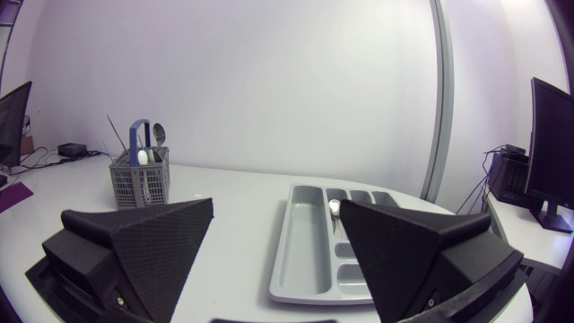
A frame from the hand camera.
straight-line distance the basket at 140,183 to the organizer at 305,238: 39.3 cm
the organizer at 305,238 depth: 39.2 cm
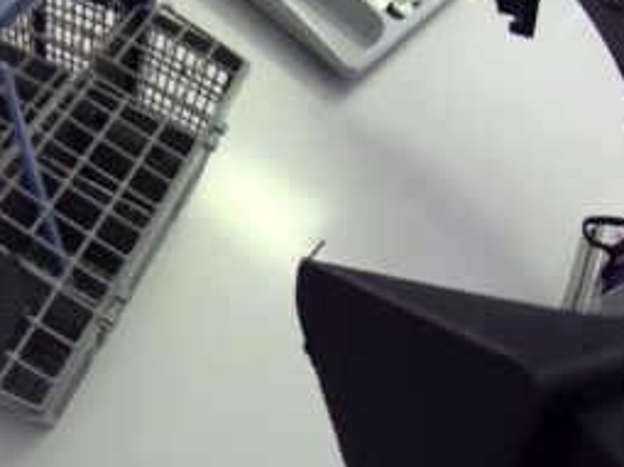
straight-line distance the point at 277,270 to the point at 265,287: 1.6 cm
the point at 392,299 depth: 7.8 cm
